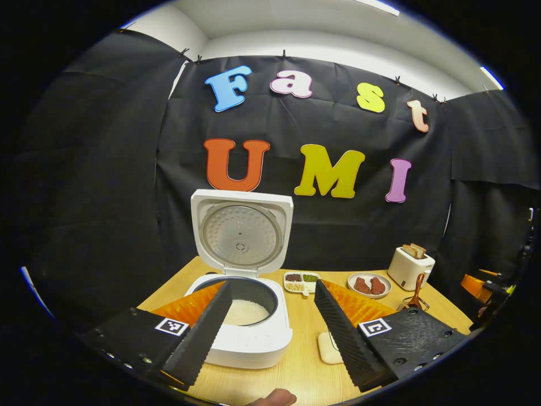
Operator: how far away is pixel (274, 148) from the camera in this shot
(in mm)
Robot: 778
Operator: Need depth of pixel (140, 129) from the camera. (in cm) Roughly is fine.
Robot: 60
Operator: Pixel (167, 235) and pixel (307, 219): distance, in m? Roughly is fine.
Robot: 0.74
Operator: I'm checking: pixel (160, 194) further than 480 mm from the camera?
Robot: yes
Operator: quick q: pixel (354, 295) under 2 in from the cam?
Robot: no
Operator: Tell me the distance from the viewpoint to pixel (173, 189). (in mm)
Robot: 790
